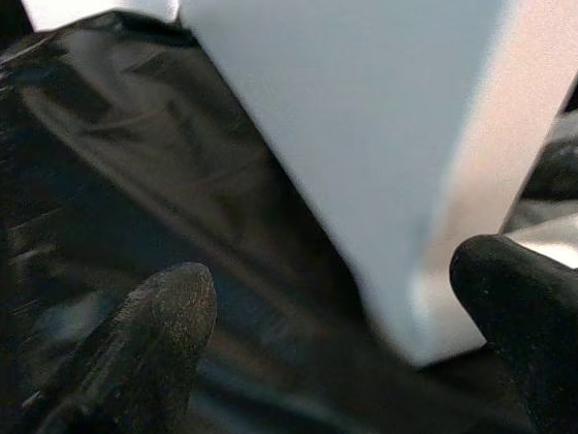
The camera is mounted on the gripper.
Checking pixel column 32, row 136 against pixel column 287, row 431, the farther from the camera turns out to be pixel column 32, row 136.
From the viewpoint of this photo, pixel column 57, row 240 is 25.6 cm away.
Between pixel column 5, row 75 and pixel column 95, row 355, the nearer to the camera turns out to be pixel column 95, row 355.
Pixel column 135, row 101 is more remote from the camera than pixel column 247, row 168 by 5.3 cm.
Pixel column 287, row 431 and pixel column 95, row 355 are 14.3 cm apart.
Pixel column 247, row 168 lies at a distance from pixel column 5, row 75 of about 26.7 cm.
